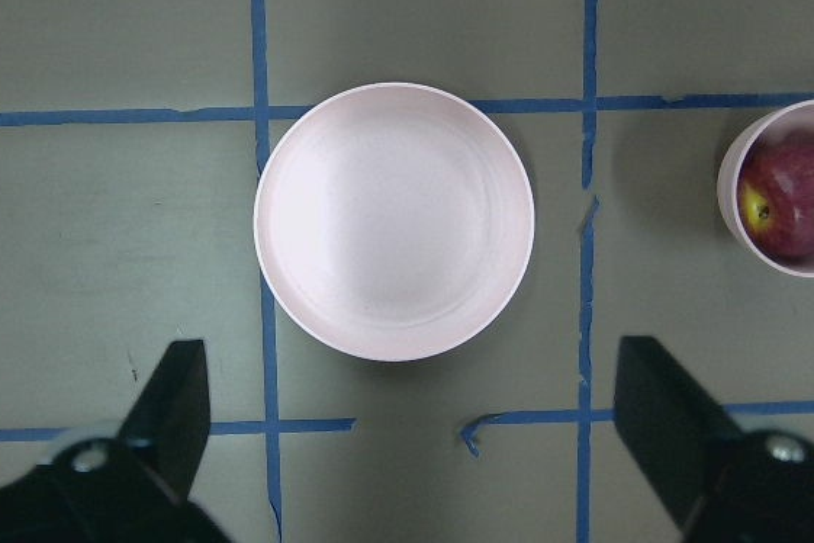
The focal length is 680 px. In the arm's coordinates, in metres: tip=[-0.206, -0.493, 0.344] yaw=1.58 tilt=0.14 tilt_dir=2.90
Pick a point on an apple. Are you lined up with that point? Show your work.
Apple: at (777, 173)
Spot straight below the gripper: (372, 210)
Gap right in the image ≈ 0.265 m
Gap up in the image ≈ 0.027 m
Image right, in the arm's axes = (cos(yaw), sin(yaw)) = (cos(1.58), sin(1.58)) = (-0.009, 1.000)
Image up, in the arm's axes = (-sin(yaw), cos(yaw)) = (-1.000, -0.009)
Move = gap right * image right + gap up * image up = 0.265 * (-0.009, 1.000) + 0.027 * (-1.000, -0.009) = (-0.029, 0.265) m
Goal = tip + move = (-0.206, -0.493) + (-0.029, 0.265) = (-0.235, -0.228) m
Length of the move = sqrt((-0.029)^2 + 0.265^2) = 0.267 m
Lined up (within 0.02 m)? 0.267 >= 0.02, so no
